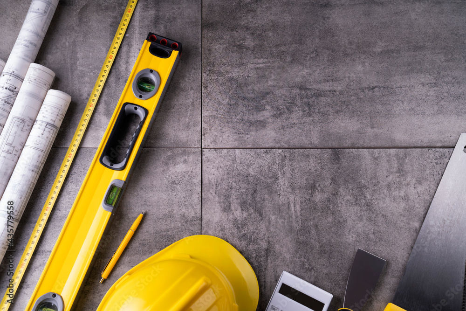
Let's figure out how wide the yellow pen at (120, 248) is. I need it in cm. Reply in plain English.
Width-wise, the yellow pen at (120, 248) comes in at 1.0 centimeters.
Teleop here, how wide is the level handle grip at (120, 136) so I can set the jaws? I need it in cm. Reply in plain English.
The level handle grip at (120, 136) measures 4.5 centimeters across.
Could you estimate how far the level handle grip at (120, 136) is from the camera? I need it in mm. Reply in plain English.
From where the picture was taken, the level handle grip at (120, 136) is about 537 millimeters away.
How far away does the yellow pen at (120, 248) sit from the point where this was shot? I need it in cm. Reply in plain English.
The depth of the yellow pen at (120, 248) is 50.7 centimeters.
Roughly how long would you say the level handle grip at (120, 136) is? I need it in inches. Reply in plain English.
The actual length of the level handle grip at (120, 136) is close to 4.6 inches.
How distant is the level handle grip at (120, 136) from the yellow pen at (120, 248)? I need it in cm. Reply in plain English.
The 3D distance between the yellow pen at (120, 248) and the level handle grip at (120, 136) comes to 18.8 centimeters.
